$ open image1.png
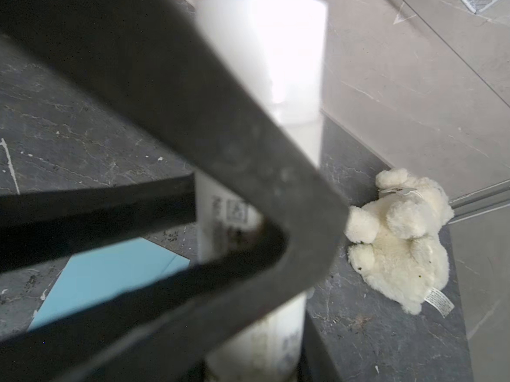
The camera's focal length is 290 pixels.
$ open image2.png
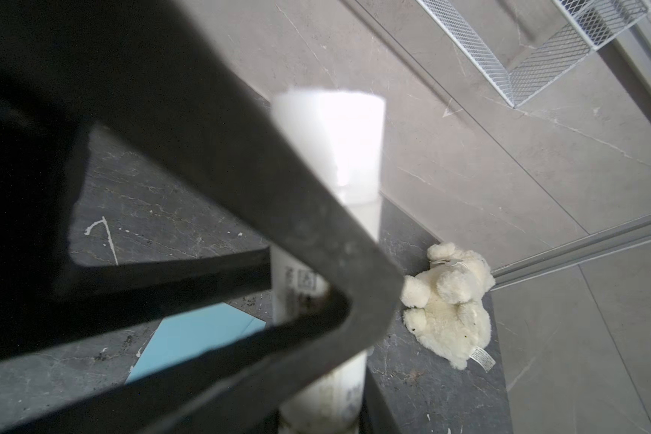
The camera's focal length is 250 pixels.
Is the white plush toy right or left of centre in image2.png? right
